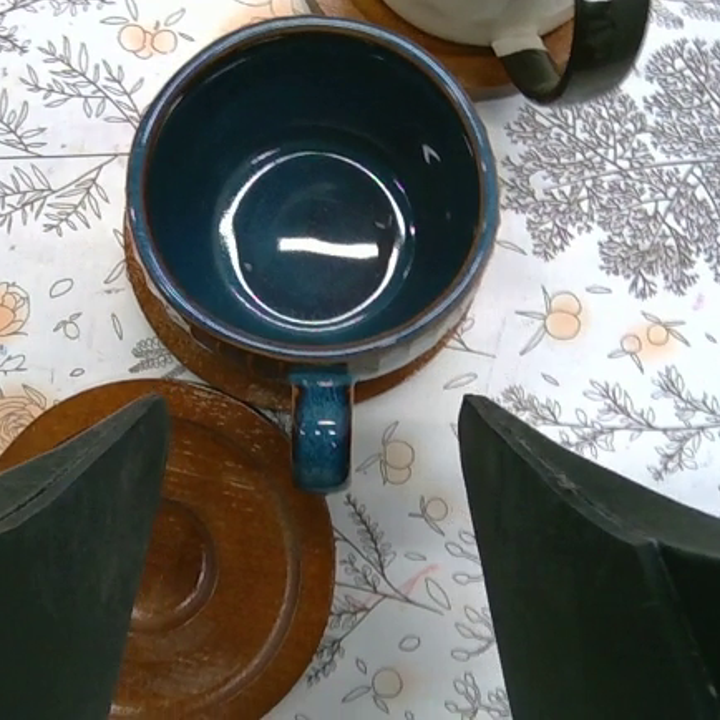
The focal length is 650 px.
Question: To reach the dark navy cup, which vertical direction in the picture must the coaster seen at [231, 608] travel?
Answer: Up

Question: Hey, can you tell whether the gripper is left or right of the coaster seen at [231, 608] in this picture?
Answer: Right

